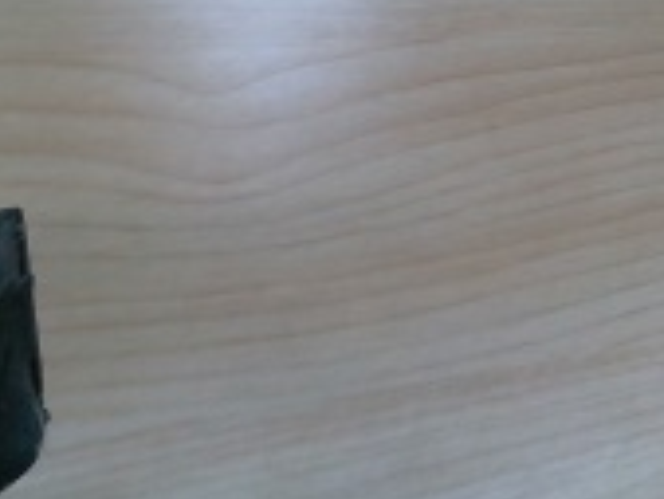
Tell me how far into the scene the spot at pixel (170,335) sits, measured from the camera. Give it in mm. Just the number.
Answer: 137
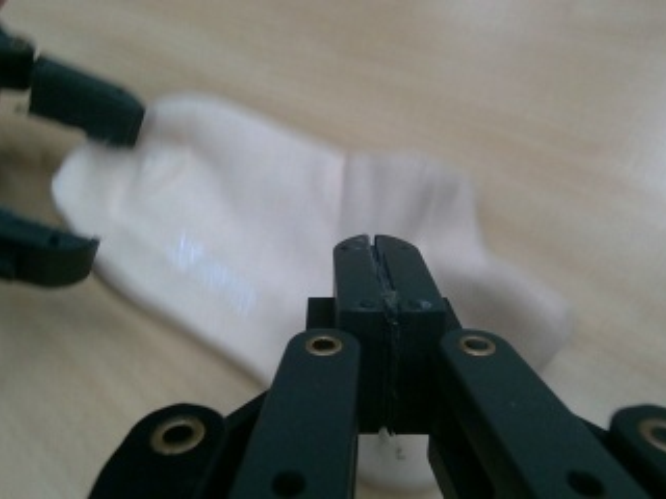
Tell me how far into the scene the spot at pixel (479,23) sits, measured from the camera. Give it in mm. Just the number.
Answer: 230
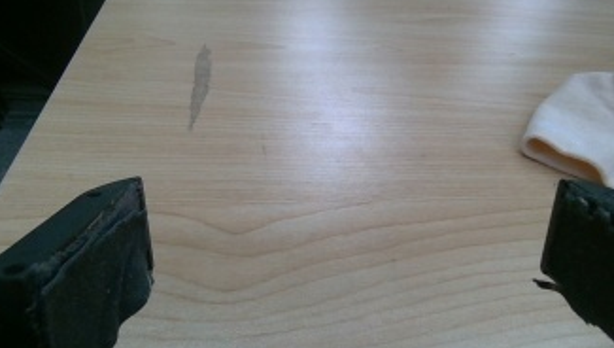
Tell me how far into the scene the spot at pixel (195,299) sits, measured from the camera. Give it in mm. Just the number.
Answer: 131
